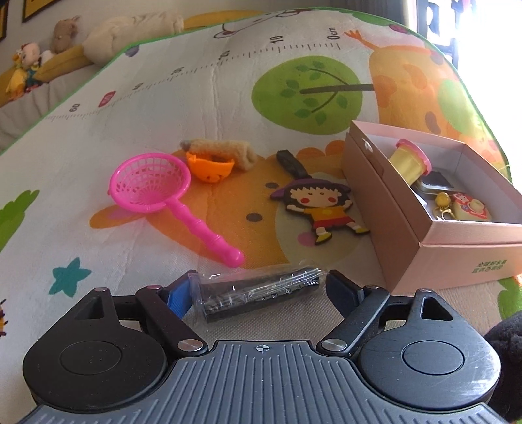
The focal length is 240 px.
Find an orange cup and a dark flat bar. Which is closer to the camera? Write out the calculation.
Orange cup: pixel (210, 168), depth ≈ 24.8 cm
Dark flat bar: pixel (290, 161), depth ≈ 29.3 cm
Depths: 24.8 < 29.3
Answer: orange cup
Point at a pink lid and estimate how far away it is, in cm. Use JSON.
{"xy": [419, 153], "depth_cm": 23.1}
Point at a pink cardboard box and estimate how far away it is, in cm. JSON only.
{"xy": [457, 254], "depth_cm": 12.5}
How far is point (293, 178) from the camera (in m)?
0.285
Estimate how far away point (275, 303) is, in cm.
14.8
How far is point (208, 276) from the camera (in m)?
0.171
